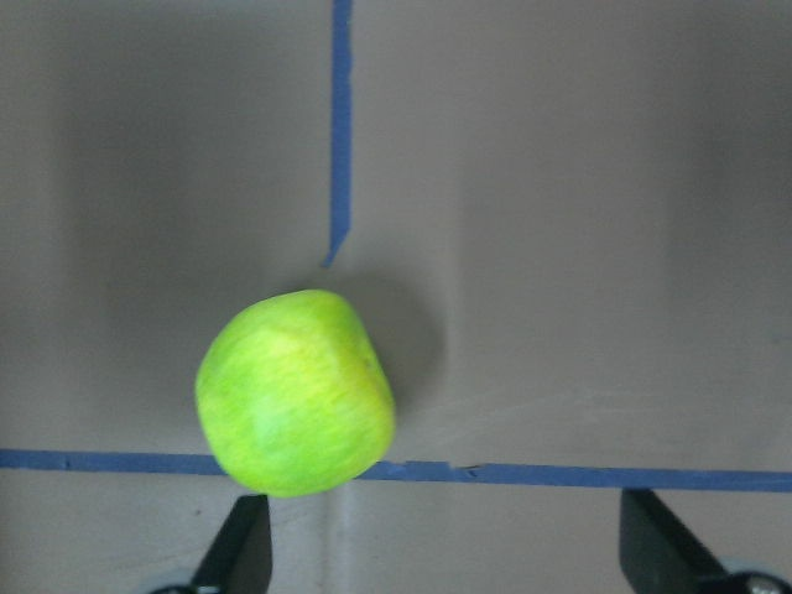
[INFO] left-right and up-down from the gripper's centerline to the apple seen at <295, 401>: left by 52 mm and up by 10 mm
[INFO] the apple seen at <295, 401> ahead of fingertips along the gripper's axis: 66 mm
